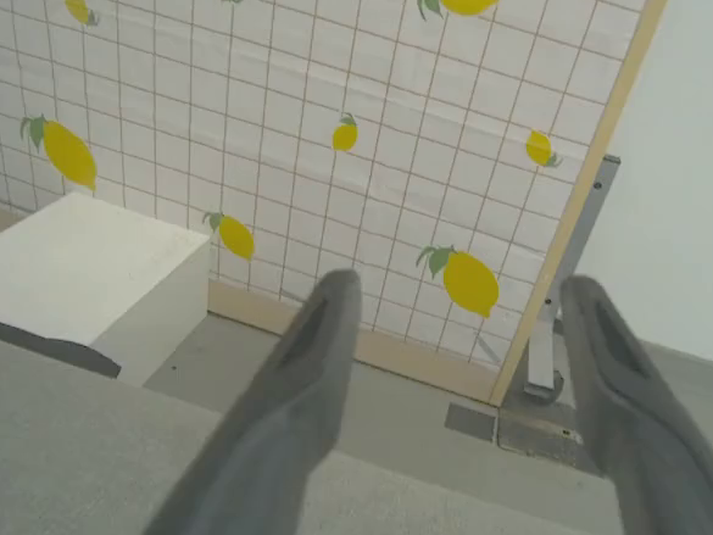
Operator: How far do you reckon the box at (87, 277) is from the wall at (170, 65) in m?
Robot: 0.29
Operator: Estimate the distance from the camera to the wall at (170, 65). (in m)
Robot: 0.78
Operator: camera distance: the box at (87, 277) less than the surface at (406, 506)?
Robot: no
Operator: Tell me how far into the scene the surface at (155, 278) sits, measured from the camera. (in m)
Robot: 0.81
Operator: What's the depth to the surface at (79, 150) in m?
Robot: 0.90
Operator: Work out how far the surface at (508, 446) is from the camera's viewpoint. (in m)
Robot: 0.85
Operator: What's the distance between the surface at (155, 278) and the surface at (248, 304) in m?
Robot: 0.18
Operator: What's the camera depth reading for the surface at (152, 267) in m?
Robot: 0.83
